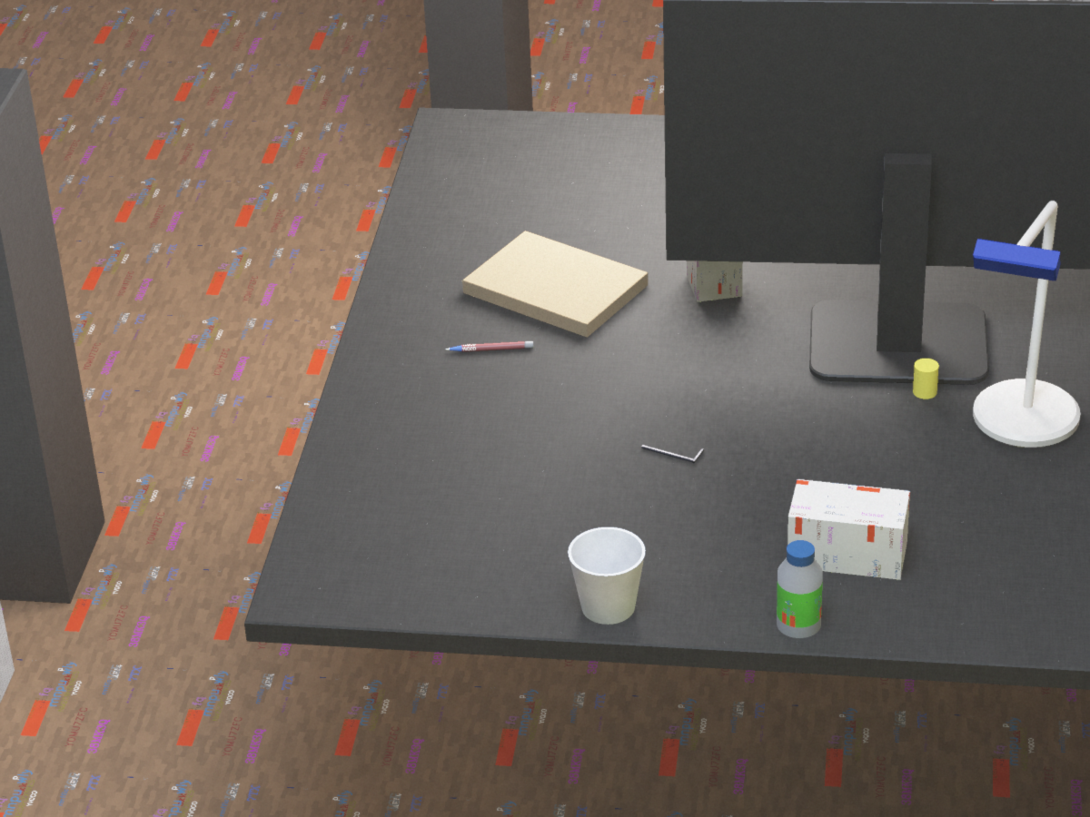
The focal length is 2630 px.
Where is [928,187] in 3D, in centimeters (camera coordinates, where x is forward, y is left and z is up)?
(312.4, -45.6, 26.3)

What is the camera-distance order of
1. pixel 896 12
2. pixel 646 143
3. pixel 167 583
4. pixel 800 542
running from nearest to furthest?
1. pixel 800 542
2. pixel 896 12
3. pixel 646 143
4. pixel 167 583

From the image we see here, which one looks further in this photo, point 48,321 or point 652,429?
point 48,321

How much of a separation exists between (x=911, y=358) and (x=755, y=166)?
1.045ft

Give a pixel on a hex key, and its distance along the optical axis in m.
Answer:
[674, 455], 3.122 m

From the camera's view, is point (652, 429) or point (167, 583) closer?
point (652, 429)

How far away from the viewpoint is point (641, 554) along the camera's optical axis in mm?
2862

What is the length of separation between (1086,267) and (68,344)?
1.591 metres

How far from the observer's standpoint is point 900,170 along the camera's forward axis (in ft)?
10.217

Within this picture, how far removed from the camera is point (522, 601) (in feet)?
9.581

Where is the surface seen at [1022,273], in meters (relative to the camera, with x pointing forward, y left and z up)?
(2.846, -0.517, 0.146)

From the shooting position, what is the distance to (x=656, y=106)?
524.6 cm

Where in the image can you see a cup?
(607, 573)

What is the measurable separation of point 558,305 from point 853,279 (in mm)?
391

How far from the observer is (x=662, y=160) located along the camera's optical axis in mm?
3685

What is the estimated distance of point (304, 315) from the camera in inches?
184.43

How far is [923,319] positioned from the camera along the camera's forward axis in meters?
3.323

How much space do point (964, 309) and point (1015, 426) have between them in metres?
0.265

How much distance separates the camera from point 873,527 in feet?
9.484
